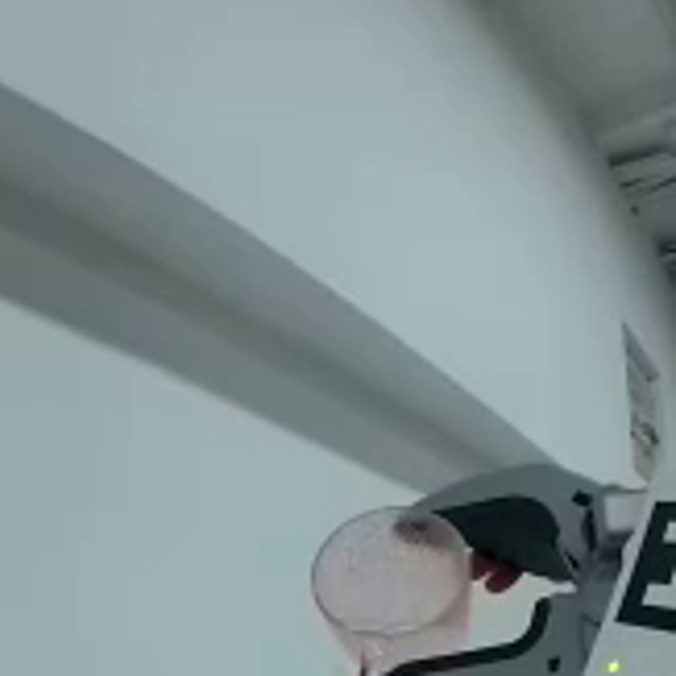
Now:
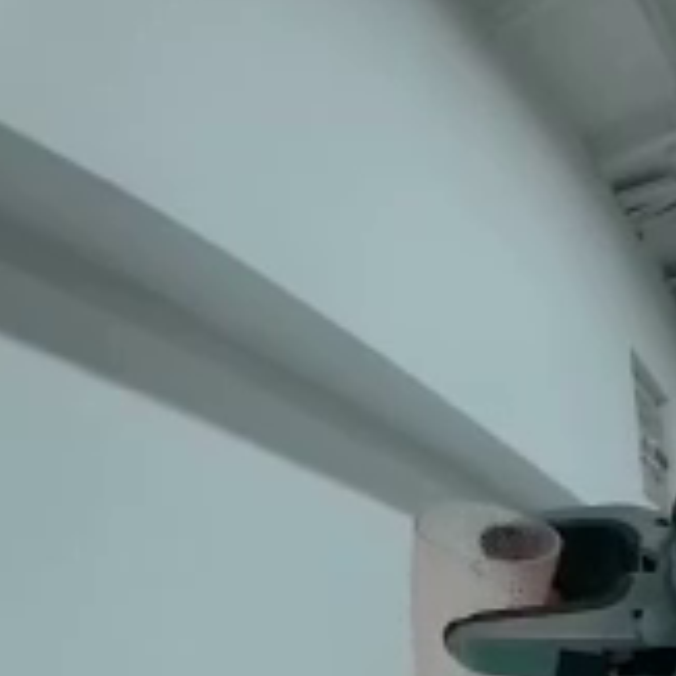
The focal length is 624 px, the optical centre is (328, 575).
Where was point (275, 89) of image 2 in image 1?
[267, 49]
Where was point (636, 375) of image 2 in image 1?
[628, 351]
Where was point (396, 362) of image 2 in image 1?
[385, 327]
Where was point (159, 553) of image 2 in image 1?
[143, 516]
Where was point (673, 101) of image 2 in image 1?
[672, 76]
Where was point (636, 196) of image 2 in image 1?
[632, 171]
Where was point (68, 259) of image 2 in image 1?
[53, 217]
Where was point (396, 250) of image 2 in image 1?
[387, 215]
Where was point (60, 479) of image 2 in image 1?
[42, 439]
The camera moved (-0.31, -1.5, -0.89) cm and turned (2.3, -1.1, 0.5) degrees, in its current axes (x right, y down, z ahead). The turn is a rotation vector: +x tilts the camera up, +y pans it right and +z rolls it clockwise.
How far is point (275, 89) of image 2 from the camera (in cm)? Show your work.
Match in image 1: (267, 49)
Lens distortion: too large to triangulate
Depth ≈ 87.4 cm
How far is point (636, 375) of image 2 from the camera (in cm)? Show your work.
Match in image 1: (628, 351)
Lens distortion: too large to triangulate
Depth ≈ 214.8 cm
